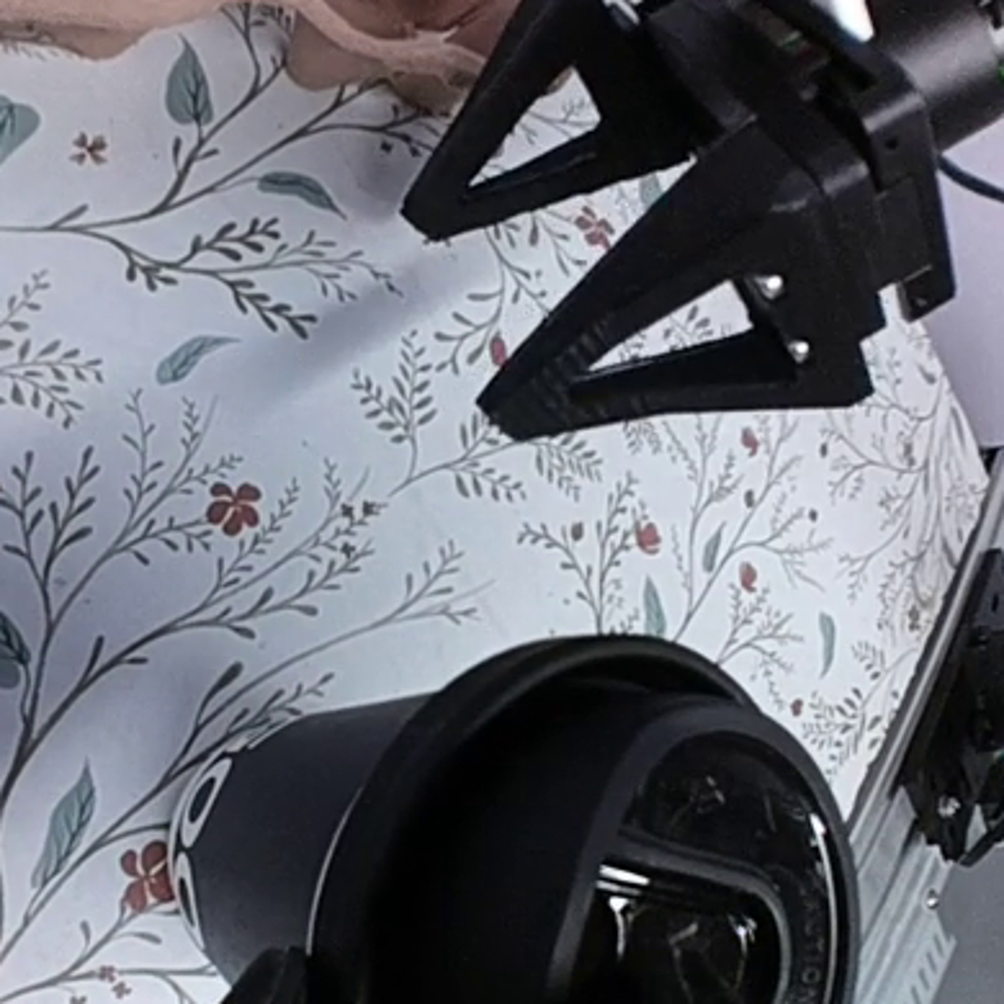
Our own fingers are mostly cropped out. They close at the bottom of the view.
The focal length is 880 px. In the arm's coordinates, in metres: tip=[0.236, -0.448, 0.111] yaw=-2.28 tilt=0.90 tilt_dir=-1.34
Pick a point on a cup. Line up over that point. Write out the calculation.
Cup: pixel (511, 868)
Going straight down, the gripper lands at: (479, 990)
Error right in the picture ≈ -0.003 m
Error up in the picture ≈ 0.016 m
Picture right, in the arm's axes = (cos(yaw), sin(yaw)) = (cos(-2.28), sin(-2.28)) = (-0.651, -0.759)
Picture up, in the arm's axes = (-sin(yaw), cos(yaw)) = (0.759, -0.651)
Move = error right × picture right + error up × picture up = -0.003 × (-0.651, -0.759) + 0.016 × (0.759, -0.651) = (0.014, -0.008) m
Target = tip + move = (0.236, -0.448) + (0.014, -0.008) = (0.250, -0.456) m
Distance to move = √(0.014² + (-0.008)²) = 0.016 m
Lined up already (within 0.02 m)? 0.016 < 0.02, so yes
